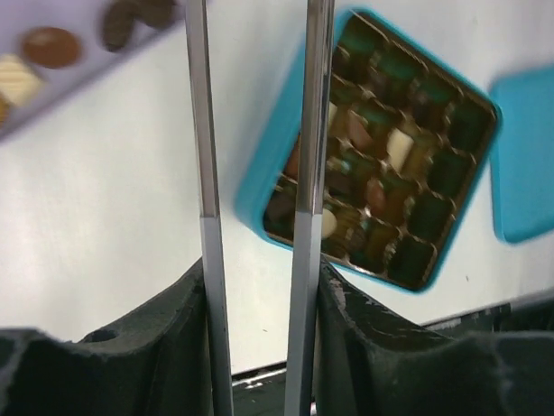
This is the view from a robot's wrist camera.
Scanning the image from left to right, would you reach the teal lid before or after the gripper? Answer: after
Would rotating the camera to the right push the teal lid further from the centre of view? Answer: no
